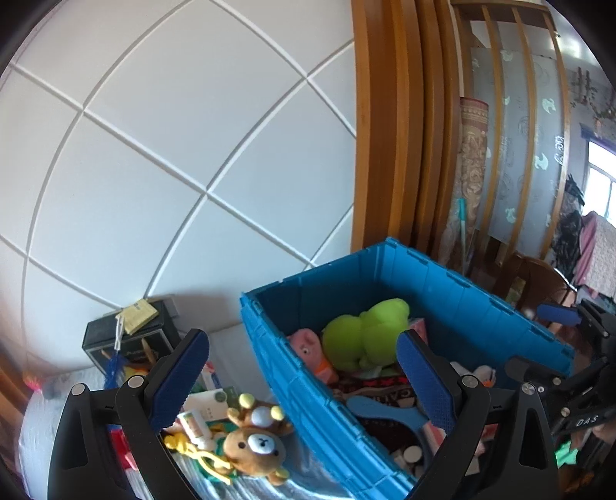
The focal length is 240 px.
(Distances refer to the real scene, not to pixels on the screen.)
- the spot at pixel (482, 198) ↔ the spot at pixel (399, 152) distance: 82.2 cm
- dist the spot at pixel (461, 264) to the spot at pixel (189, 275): 122.9 cm
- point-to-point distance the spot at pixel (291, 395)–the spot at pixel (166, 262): 48.4 cm
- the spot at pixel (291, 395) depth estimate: 29.4 cm
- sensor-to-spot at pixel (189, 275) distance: 61.8 cm
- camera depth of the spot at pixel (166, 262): 56.8 cm
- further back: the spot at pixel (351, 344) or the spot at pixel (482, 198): The spot at pixel (482, 198)
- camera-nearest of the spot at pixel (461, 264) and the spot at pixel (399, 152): The spot at pixel (399, 152)
